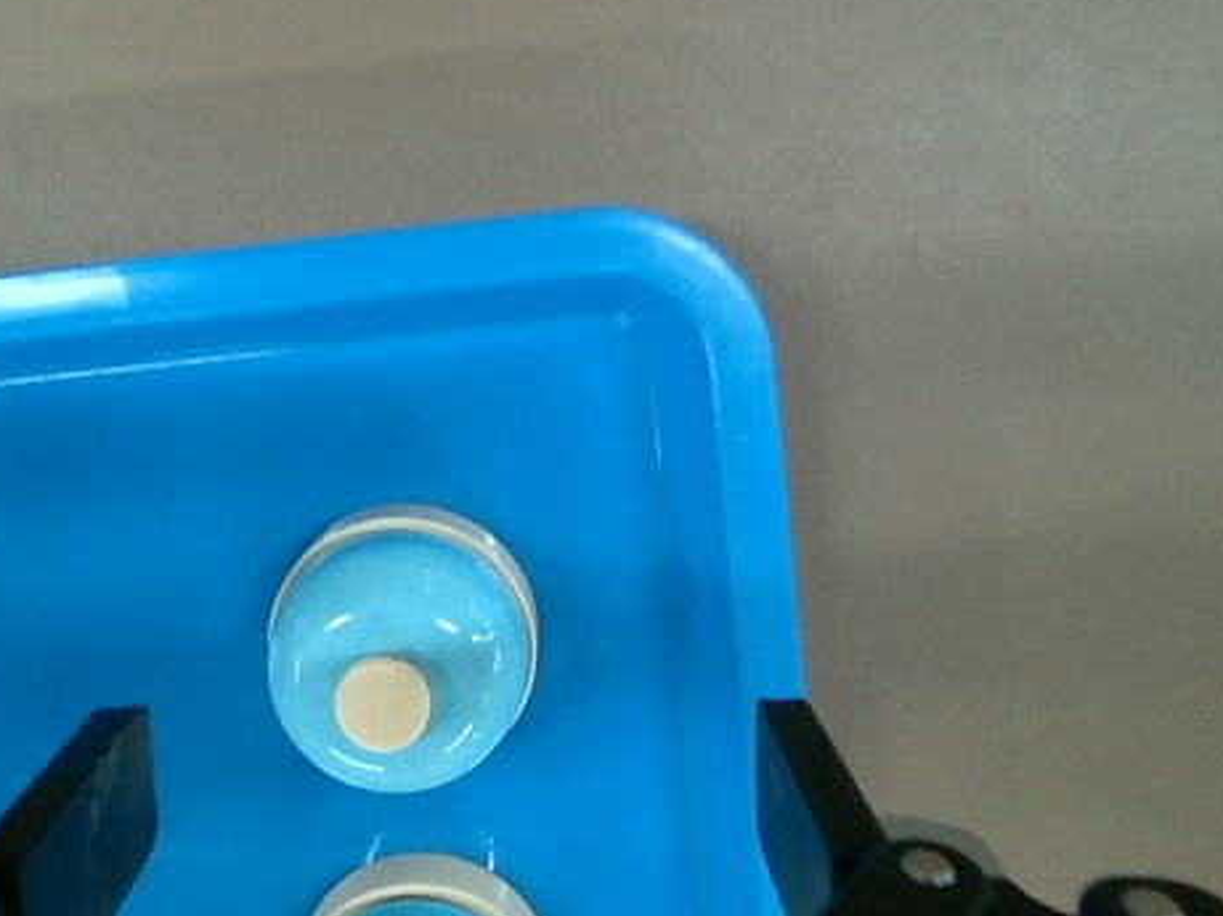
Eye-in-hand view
The physical width of the blue bell comes out to 6.0cm.
The distance between the lens and the blue bell is 21.7cm.
